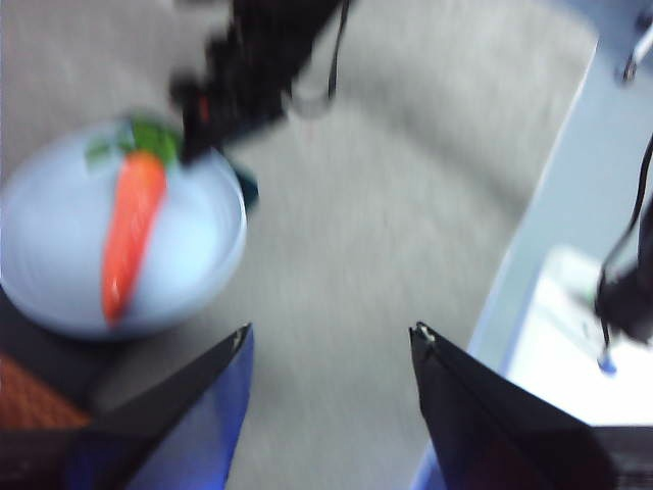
Depth-wise, of the spot at pixel (x=256, y=257) and the spot at pixel (x=56, y=56), the nearer is the spot at pixel (x=256, y=257).
The estimated depth of the spot at pixel (x=398, y=345) from the camera is 410 mm.
Of the spot at pixel (x=84, y=89) and the spot at pixel (x=230, y=186), the shallower in depth is the spot at pixel (x=230, y=186).
The camera is separated from the spot at pixel (x=160, y=91) by 524 mm.
